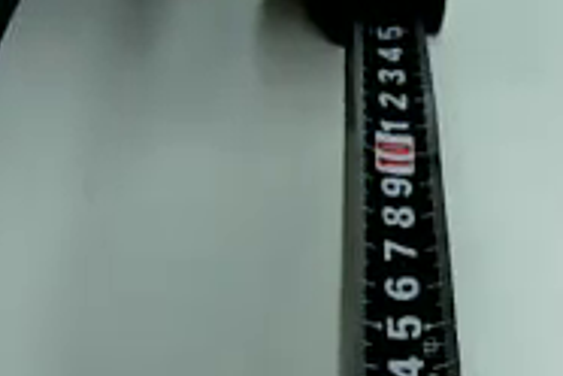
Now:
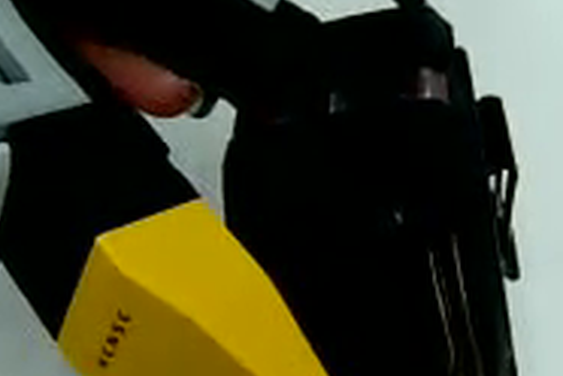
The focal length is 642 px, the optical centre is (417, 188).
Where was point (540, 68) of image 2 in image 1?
out of view
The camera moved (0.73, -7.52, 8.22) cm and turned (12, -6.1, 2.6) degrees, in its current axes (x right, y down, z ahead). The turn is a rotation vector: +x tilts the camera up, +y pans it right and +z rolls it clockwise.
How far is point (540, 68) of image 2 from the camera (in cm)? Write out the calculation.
Match in image 1: out of view, so can't triangulate
Depth ~ 22.4 cm
